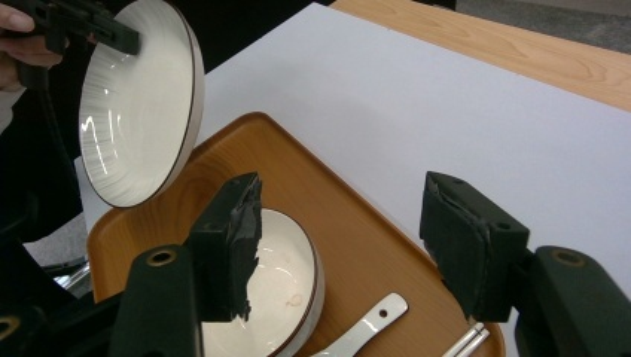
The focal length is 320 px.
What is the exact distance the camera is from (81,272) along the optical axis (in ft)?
4.01

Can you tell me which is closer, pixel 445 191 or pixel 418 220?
pixel 445 191

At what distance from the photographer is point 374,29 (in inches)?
19.01

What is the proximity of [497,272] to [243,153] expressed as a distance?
358 mm

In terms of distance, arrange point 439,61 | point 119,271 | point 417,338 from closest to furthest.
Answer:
1. point 417,338
2. point 119,271
3. point 439,61

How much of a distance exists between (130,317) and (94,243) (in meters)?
0.41

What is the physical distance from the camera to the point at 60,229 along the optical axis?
1.47 metres

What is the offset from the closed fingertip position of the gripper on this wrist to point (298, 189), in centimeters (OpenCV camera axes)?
(-2.6, 0.6, 22.7)

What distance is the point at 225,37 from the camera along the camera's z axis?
1.00 meters

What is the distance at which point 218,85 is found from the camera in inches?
20.47

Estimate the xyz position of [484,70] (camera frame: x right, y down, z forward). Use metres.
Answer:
(0.192, -0.122, 0.365)

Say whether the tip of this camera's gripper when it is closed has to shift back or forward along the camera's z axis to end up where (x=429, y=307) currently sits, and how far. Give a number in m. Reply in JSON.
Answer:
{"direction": "forward", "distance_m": 0.124}

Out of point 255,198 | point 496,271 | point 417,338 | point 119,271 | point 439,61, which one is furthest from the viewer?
point 439,61

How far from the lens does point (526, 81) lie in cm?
33.7

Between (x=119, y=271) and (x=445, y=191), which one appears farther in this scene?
(x=119, y=271)

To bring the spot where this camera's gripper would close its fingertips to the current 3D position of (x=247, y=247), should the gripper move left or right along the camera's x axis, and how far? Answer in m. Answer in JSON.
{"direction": "left", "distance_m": 0.026}

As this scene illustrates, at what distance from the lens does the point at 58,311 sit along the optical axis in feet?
1.45

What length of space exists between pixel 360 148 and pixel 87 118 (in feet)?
0.97

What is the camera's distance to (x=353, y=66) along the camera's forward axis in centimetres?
44.3

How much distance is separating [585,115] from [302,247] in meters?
0.28

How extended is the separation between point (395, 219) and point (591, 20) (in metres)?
1.50

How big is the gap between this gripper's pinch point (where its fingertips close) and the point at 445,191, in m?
0.04

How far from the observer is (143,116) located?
1.018 ft

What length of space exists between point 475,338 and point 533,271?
18.3cm

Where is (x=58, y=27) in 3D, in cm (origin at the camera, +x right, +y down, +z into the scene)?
(-22.8, -13.4, 28.7)

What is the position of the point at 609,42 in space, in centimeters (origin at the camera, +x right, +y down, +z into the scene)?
(104.5, -48.2, 114.3)

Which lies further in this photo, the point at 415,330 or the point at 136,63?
the point at 136,63
